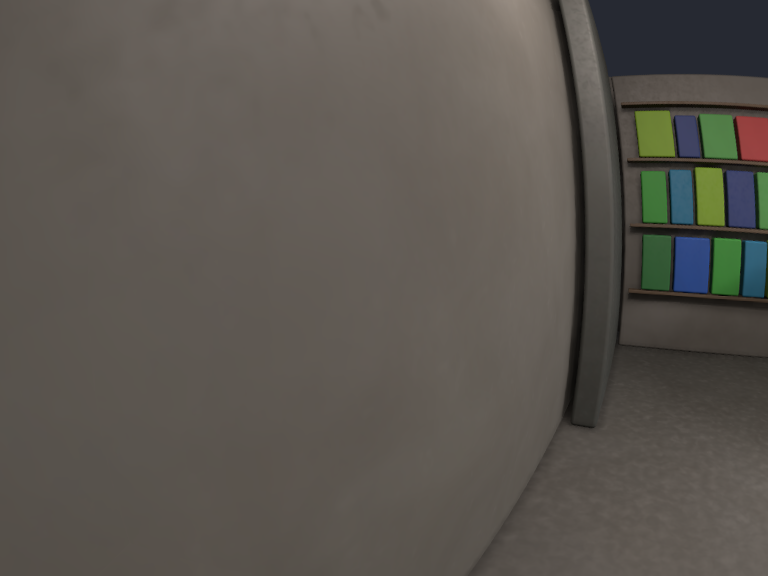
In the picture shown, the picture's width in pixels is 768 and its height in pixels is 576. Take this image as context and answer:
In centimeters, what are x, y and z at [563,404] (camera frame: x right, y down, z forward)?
(84.9, 55.1, 158.7)

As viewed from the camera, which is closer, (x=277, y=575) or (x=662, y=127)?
(x=277, y=575)

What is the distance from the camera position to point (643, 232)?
2.40 meters

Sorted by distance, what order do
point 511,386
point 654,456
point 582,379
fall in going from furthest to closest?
point 582,379
point 654,456
point 511,386

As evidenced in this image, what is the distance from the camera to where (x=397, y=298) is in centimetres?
43.1

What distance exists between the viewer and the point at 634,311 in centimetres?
251.1

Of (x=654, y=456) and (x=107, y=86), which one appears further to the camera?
(x=654, y=456)

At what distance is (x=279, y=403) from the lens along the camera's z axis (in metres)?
0.30

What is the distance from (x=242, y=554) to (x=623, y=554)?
106.5 cm

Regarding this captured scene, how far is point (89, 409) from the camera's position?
0.17 meters

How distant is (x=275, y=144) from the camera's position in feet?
0.92

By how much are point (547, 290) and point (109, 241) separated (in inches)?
42.95

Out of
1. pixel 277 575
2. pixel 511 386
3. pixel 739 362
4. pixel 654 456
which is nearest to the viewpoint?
pixel 277 575

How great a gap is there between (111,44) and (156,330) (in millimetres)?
194

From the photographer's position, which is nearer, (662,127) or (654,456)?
(654,456)

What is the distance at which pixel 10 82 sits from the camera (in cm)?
11.5

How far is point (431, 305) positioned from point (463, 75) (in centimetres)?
38.5

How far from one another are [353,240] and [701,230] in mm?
2994

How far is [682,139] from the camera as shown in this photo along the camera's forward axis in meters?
2.01

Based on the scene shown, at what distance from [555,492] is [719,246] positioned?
2.27m

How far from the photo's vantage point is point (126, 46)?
17.0 centimetres

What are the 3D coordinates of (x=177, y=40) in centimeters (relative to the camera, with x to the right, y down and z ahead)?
(-14.6, -17.5, 19.8)

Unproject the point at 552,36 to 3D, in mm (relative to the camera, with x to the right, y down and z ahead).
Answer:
(726, -1083, 1258)
